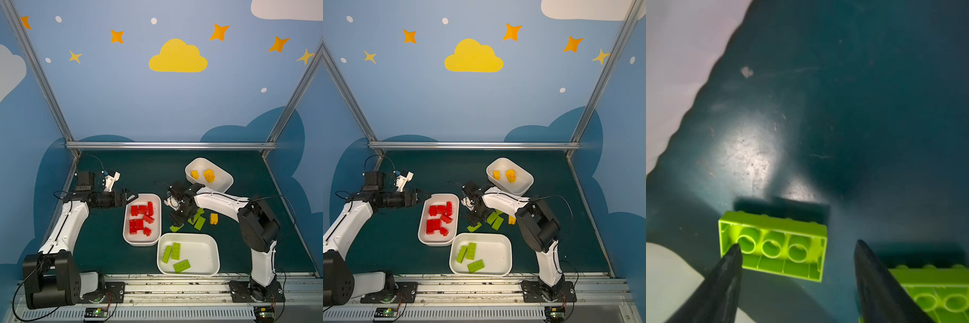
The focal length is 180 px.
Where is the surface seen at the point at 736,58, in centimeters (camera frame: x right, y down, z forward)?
(-3.7, -4.9, 8.7)

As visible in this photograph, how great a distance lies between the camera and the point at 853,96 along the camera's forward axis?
91 mm

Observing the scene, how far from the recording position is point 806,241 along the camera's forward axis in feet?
0.35

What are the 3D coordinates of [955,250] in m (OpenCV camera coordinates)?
(0.087, 0.049, 0.118)

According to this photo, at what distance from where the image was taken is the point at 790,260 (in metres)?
0.12

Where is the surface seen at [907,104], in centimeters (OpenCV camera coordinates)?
(4.8, -2.7, 9.1)

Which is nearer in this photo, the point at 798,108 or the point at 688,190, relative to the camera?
the point at 798,108

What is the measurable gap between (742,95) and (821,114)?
0.04m

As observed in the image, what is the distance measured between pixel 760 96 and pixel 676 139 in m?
0.06

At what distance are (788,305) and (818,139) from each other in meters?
0.12

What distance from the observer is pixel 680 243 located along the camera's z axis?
13.1 centimetres

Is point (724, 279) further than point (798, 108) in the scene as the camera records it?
No

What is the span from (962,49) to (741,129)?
11.1 centimetres

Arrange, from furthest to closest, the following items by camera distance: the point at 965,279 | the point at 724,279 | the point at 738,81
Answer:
the point at 965,279 > the point at 738,81 > the point at 724,279

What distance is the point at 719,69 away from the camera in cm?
8.9

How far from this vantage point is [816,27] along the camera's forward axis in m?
0.08

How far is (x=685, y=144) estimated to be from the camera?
104 mm

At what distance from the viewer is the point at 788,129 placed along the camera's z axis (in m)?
0.10

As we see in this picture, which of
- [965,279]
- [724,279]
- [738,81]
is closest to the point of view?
[724,279]

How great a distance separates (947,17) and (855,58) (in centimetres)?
3.9

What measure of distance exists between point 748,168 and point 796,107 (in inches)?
1.77

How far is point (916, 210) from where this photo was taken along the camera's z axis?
11.1cm
